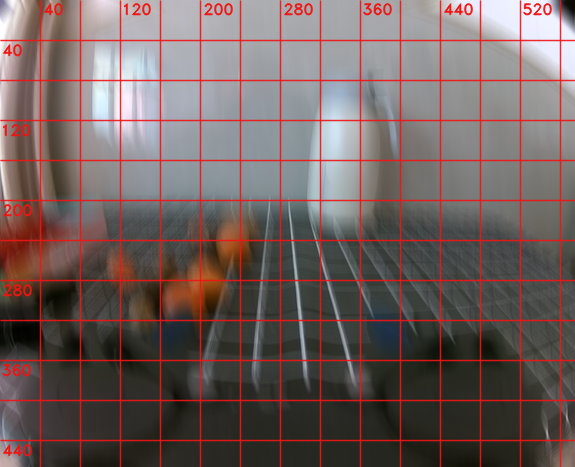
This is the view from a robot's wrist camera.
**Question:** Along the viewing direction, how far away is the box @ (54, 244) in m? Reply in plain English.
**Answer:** 0.246 meters, roughly.

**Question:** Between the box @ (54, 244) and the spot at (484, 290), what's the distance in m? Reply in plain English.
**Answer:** It comes to 0.563 meters.

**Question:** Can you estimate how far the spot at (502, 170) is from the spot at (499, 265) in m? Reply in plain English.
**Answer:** They're about 0.367 meters apart.

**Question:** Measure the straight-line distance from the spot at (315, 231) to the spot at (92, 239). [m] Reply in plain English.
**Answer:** approx 0.366 meters

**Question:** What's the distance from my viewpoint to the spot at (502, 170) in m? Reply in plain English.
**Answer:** The camera is 0.518 meters from the spot at (502, 170).

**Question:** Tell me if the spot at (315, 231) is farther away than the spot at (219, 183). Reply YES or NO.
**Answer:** NO

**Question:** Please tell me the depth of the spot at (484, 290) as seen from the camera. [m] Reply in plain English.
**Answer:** It's 0.284 meters away.

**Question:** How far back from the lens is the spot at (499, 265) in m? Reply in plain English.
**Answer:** About 0.346 meters from the camera.

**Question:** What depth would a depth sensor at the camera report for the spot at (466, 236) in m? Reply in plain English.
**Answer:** Its depth is about 0.462 meters.

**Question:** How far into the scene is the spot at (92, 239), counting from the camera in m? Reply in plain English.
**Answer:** Depth: 0.337 meters.

